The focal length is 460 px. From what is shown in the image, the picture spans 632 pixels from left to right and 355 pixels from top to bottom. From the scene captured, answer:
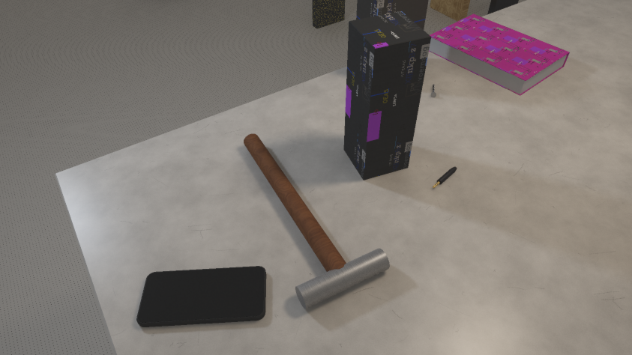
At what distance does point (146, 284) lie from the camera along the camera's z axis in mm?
526

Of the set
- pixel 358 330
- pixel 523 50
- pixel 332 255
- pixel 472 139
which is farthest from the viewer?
pixel 523 50

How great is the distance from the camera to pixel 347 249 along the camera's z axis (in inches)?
22.38

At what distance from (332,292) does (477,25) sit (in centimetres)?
67.6

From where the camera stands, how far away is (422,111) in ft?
2.521

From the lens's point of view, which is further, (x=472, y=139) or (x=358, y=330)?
(x=472, y=139)

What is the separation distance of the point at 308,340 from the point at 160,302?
172 mm

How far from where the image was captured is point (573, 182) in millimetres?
647

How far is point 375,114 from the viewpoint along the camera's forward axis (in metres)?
0.575

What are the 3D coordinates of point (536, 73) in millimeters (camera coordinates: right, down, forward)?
(382, -181, 792)

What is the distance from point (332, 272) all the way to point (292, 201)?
0.392 feet

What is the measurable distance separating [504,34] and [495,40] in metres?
0.032

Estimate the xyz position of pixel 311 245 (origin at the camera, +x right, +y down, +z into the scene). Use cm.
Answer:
(-0.6, 8.3, 55.4)

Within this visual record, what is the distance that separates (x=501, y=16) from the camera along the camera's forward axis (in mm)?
1016

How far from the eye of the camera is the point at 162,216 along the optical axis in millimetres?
611

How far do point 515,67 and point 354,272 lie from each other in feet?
1.710

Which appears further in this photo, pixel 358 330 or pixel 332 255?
pixel 332 255

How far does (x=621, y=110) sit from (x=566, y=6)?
15.86 inches

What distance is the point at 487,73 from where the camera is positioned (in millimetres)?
830

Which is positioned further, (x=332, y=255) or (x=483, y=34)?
(x=483, y=34)

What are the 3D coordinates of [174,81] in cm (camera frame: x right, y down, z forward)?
(-78.2, -53.1, 250.0)

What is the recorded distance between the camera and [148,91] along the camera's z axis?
2.430 m

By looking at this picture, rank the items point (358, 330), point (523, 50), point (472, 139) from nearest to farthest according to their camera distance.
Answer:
point (358, 330) < point (472, 139) < point (523, 50)
